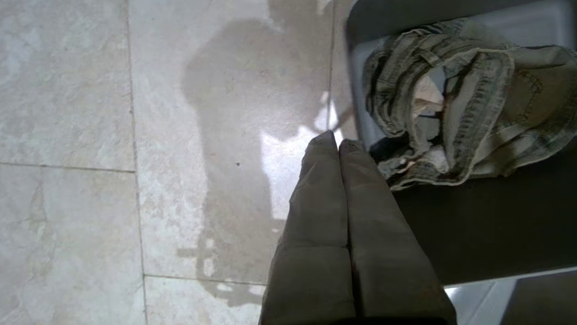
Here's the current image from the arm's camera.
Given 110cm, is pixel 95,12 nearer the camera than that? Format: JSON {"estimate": true}
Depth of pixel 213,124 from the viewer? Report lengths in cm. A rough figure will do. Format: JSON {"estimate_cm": 62}
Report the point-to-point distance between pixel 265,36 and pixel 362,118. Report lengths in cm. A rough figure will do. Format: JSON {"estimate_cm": 21}
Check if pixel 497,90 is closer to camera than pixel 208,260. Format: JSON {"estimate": true}
